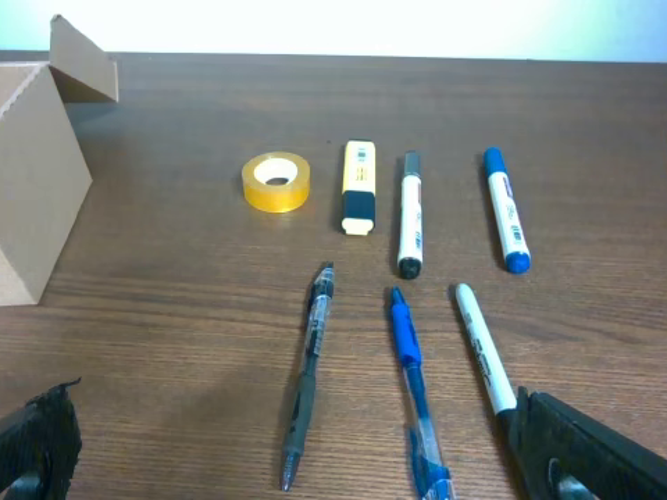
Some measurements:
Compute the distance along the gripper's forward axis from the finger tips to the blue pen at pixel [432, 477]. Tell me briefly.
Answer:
2.8 inches along the approach axis.
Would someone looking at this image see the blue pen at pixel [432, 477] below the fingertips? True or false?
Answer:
True.
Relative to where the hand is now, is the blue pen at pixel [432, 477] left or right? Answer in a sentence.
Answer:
It's right for the blue pen at pixel [432, 477].
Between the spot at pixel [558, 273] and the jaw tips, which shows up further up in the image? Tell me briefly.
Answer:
In the image, the spot at pixel [558, 273] appears further up.
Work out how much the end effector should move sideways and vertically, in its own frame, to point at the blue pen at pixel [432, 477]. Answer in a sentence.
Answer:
To line the gripper up with the blue pen at pixel [432, 477] in its own frame, it should move 2.3 inches to the right and 4.2 inches down.
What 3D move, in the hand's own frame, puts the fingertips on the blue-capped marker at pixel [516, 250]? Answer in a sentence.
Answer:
It's 5.6 inches to the right, 2.1 inches down and 7.9 inches forward in the gripper's frame.
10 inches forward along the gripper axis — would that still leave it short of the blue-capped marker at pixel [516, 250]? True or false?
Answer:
False
